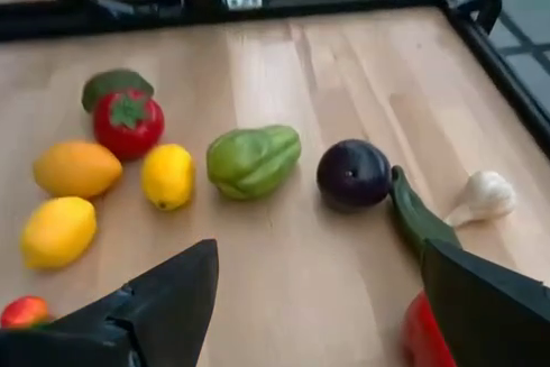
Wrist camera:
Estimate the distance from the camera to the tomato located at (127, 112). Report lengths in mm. 357
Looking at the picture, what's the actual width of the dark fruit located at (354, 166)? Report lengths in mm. 66
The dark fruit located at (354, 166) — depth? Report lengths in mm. 325
